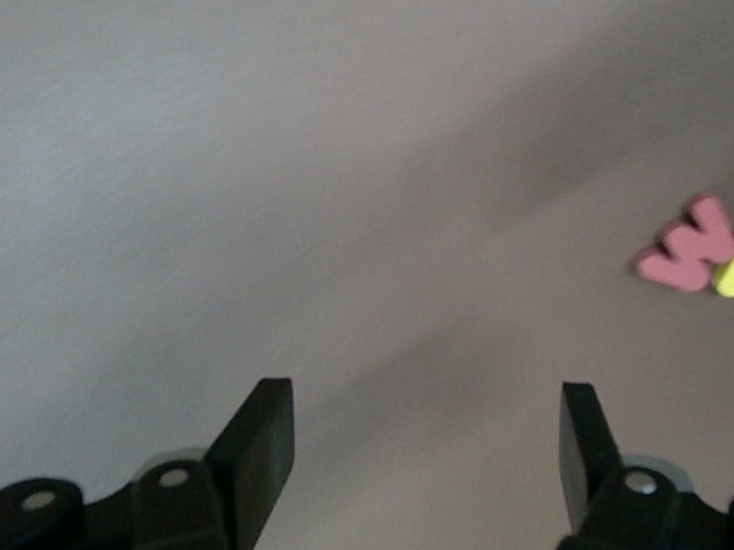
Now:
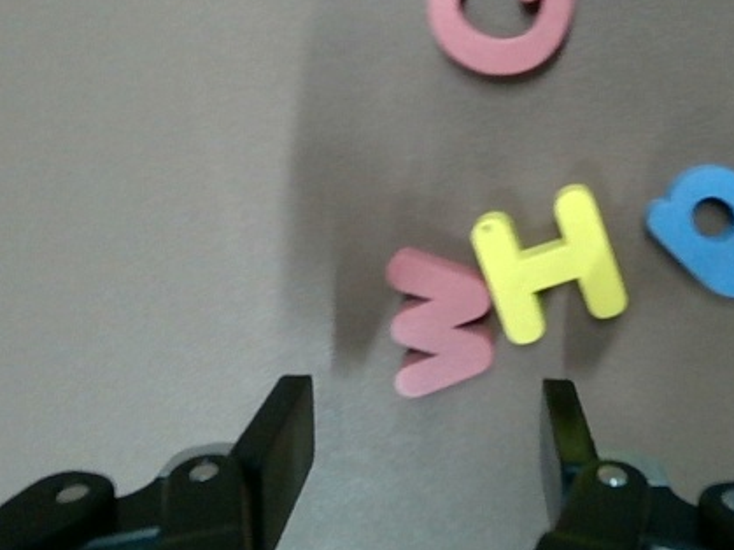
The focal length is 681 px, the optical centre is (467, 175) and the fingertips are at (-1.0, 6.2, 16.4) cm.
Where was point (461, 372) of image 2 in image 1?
[679, 282]
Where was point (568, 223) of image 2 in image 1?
out of view
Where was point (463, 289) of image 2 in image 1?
[724, 243]
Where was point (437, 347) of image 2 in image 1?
[680, 259]
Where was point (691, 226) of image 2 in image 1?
out of view
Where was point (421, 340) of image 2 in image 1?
[676, 249]
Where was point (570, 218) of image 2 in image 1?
out of view
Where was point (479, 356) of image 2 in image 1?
[695, 281]
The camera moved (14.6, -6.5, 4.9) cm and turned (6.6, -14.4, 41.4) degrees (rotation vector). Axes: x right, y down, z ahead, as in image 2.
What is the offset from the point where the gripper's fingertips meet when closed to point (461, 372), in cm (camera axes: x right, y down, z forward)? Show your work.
Match in image 1: (679, 282)
Lens distortion: small
With the camera's turn undone = (679, 282) rotated by (-6.6, 14.4, -41.4) degrees = (927, 118)
Disparity in x = 927 - 461 = 466 px
Pixels from centre = 927 - 467 = 460 px
Depth = (focal length * move right - pixels from centre * move ahead) / disparity = (681 * 14.6 - 460 * 4.9) / 466 = (9942.6 - 2254) / 466 = 7688.6 / 466 = 16.5 cm
Right of the camera = (x - centre x) * depth / focal length = (461 - 467) * 16.5 / 681 = -0.1 cm
Down from the camera = (y - centre y) * depth / focal length = (372 - 175) * 16.5 / 681 = 4.8 cm
From the fingertips = (right, down, depth) - fingertips = (-0.1, 4.8, 16.5) - (-1.0, 6.2, 16.4) = (0.9, -1.4, 0.1) cm
Would closing now pinch that exact spot? maybe
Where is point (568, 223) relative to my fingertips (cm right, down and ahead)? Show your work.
Match in image 1: out of view, so can't triangulate
Estimated depth ≈ 15.8 cm
Right of the camera = (x - centre x) * depth / focal length = (568 - 467) * 15.8 / 681 = 2.3 cm
Down from the camera = (y - centre y) * depth / focal length = (223 - 175) * 15.8 / 681 = 1.1 cm
From the fingertips = (right, down, depth) - fingertips = (2.3, 1.1, 15.8) - (-1.0, 6.2, 16.4) = (3.3, -5.1, -0.6) cm
Would closing now pinch that exact spot? no
